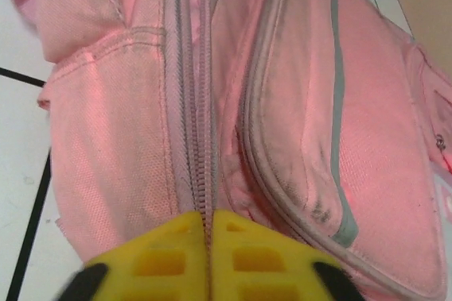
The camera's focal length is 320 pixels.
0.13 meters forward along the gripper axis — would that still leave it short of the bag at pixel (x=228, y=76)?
no

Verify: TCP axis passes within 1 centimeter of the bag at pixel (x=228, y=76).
no

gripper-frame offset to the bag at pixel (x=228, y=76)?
0.011 meters right; 0.022 meters up; 0.072 meters forward

